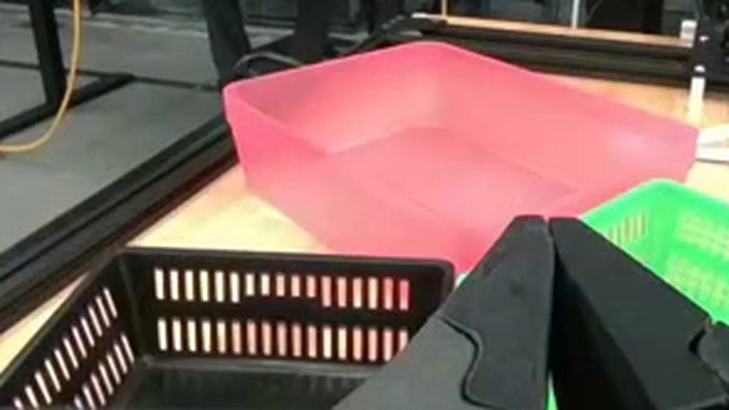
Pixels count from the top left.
Q: what is distance of pixel [458, 406] to the camera
A: 6.0 centimetres
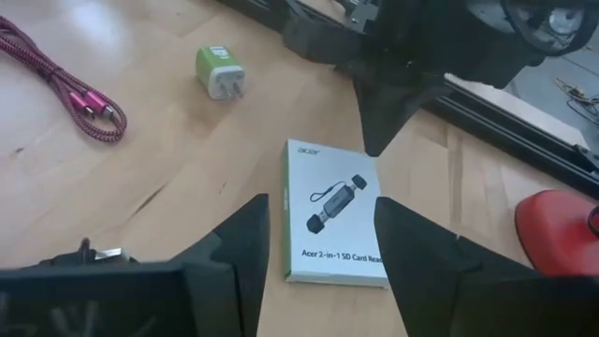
Q: what is distance of pixel [101, 250] to the camera
A: 17.7 centimetres
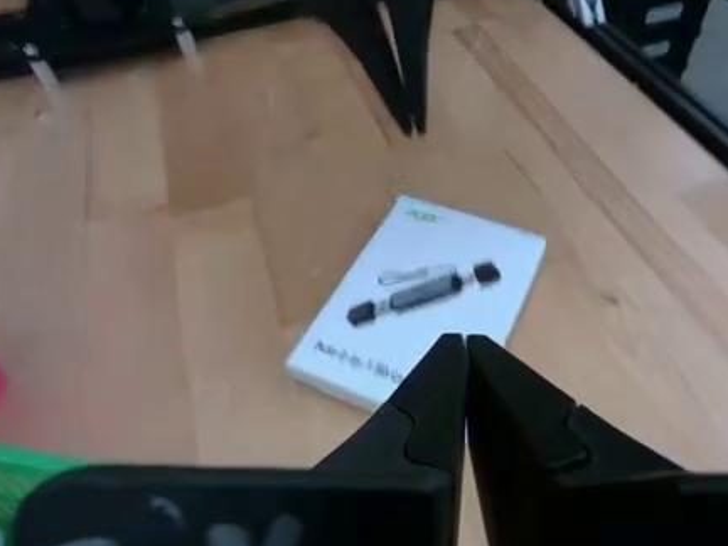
Q: what is distance of pixel [196, 358] to the camera
A: 26.9 centimetres
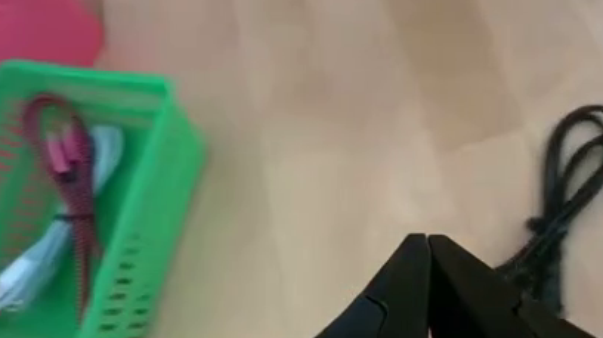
Q: what is distance of pixel [247, 306] to the camera
A: 25.0 centimetres
